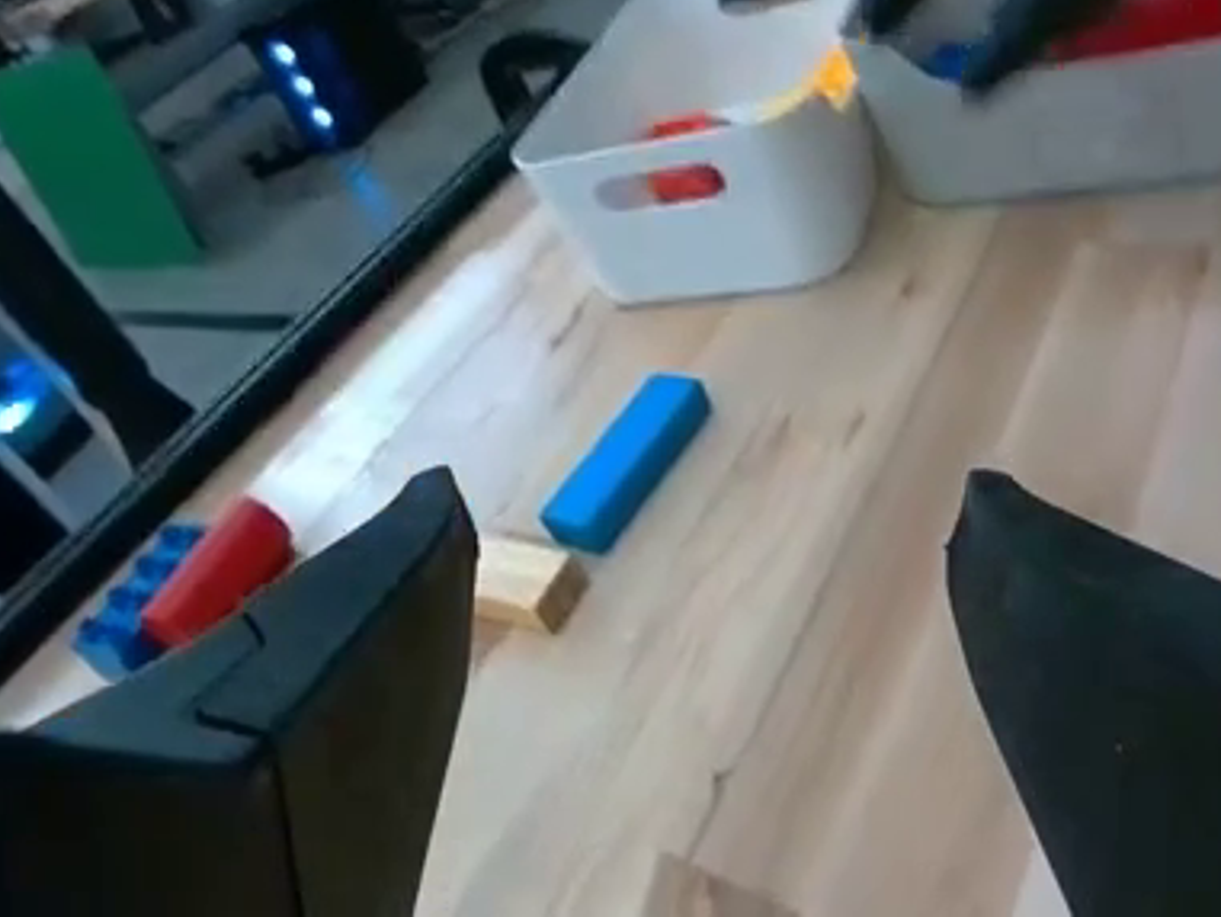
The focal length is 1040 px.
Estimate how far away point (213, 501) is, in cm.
49.1
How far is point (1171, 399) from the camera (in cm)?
31.5
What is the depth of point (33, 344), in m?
2.238
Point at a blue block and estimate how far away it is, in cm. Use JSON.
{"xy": [655, 424], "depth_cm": 37.8}
